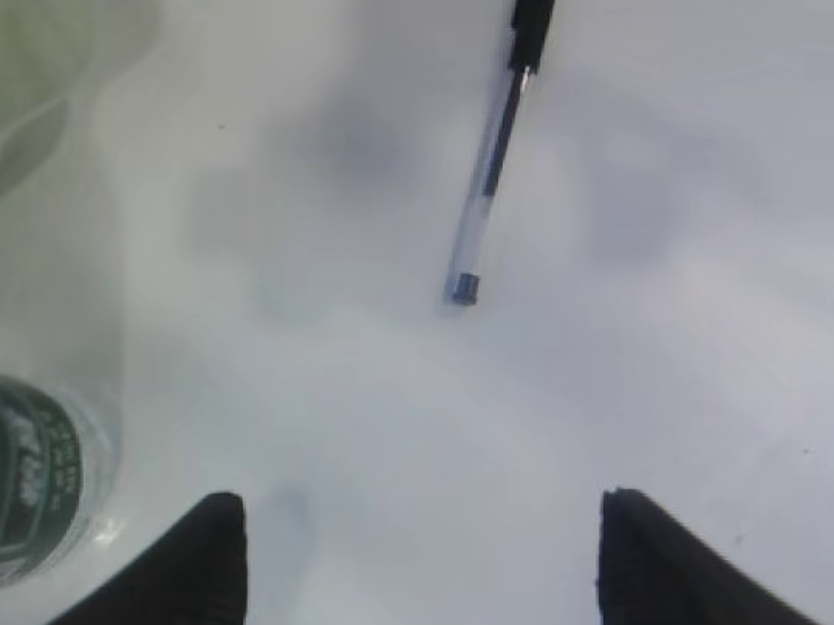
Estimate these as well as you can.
What planar nudge makes the fingers point straight at the pen? Round it. Don't use digits.
Right by two centimetres / up by two centimetres.
How much more must the gripper move forward for its fingers to be level with the pen? Round it. Don't use digits.
Fifteen centimetres.
Estimate the straight-line distance from the gripper tips to the bottle located at (13, 466). Round it. Don't use digits.
Eleven centimetres.
